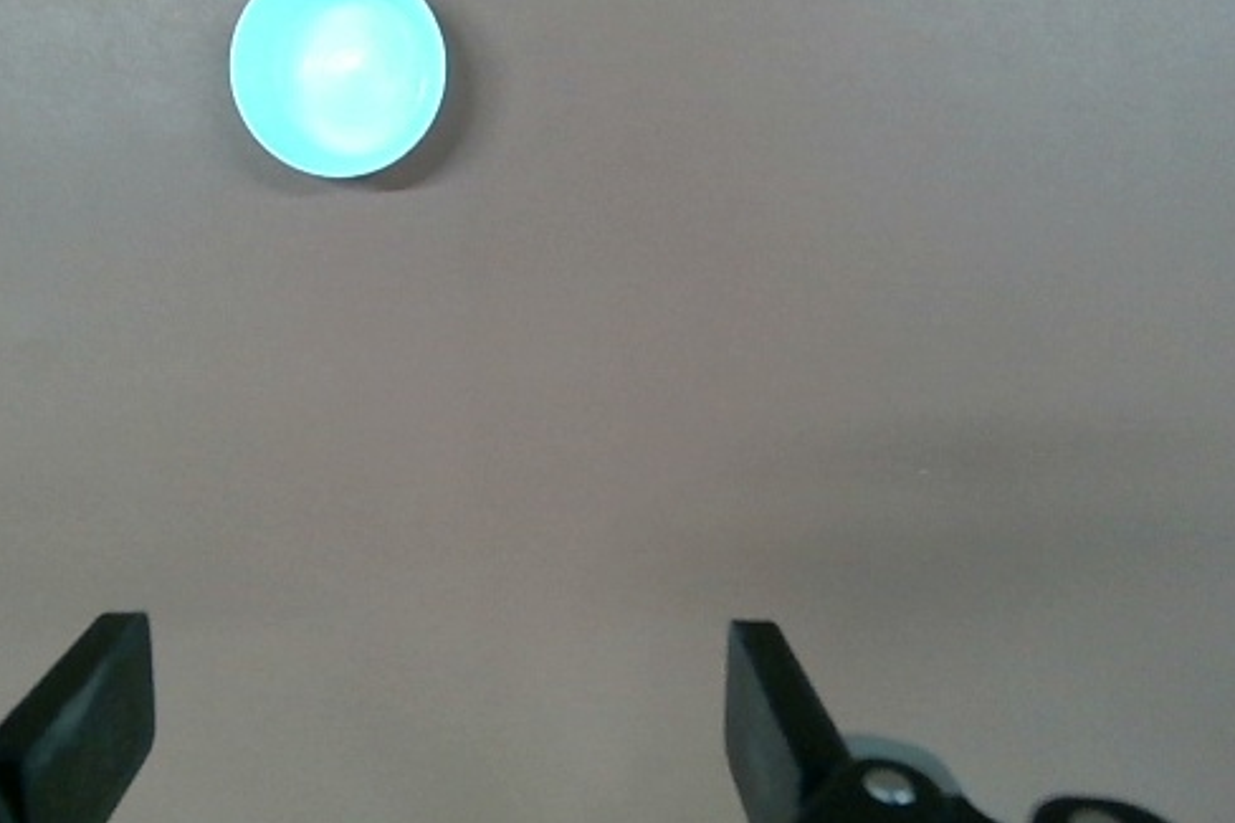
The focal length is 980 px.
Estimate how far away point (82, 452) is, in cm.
60.5
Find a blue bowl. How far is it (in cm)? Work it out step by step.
Position in the image: (335, 46)
Edges: (231, 65), (444, 65)
Apparent size = 444 − 231 = 213 px
True size ≈ 11.8 cm
Depth = focal length × true size / apparent size = 980 × 11.8 / 213 = 54.3 cm
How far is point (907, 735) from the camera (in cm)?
60.0
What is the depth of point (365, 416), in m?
0.595
